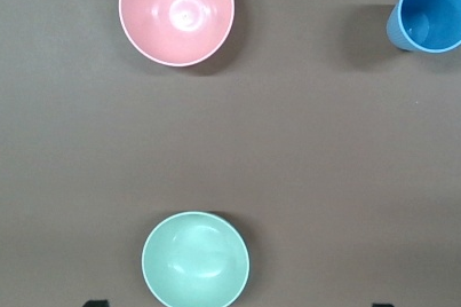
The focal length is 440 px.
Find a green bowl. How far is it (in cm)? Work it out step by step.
Pixel: (196, 265)
Edges: (142, 262), (248, 262)
Size in pixels = 248 - 142 = 106 px
Actual size ~ 13.5 cm
Depth = focal length * actual size / size in pixels = 440 * 13.5 / 106 = 56.0 cm
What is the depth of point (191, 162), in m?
0.59
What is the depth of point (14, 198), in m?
0.60
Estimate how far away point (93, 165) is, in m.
0.59
